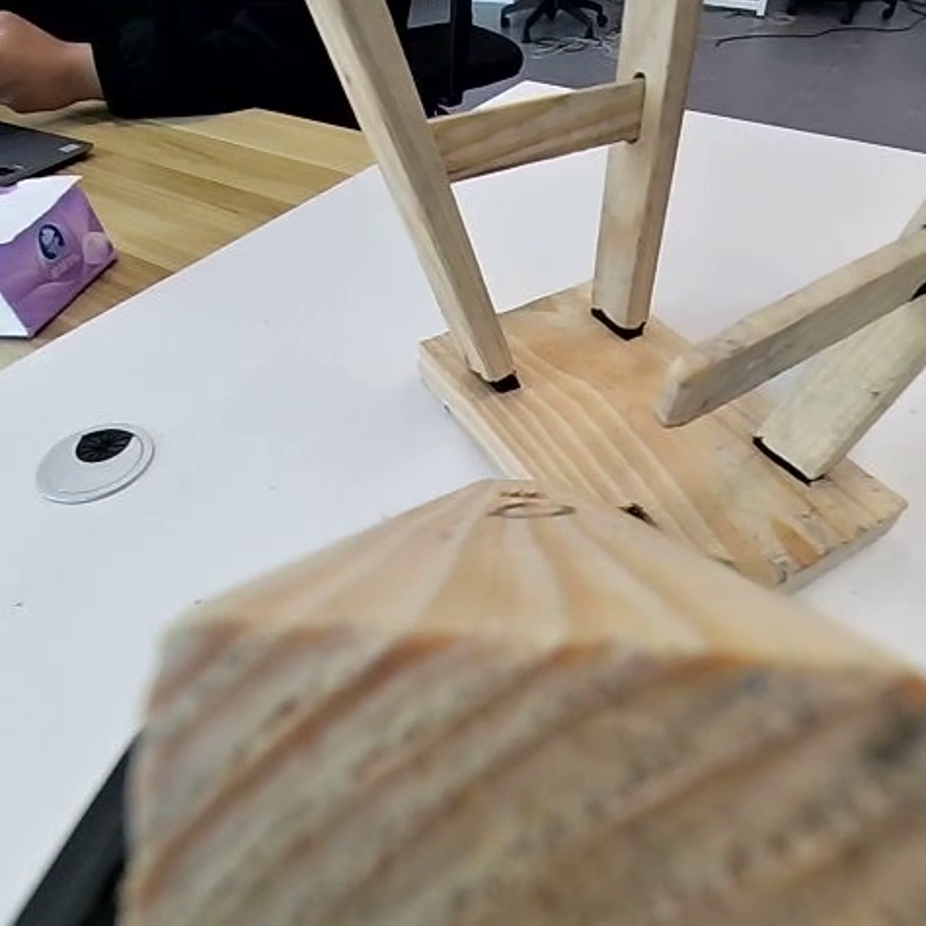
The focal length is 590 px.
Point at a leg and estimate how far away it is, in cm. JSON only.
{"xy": [663, 20], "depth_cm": 22.7}
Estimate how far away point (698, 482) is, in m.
0.27
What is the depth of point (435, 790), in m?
0.04
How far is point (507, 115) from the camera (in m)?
0.23
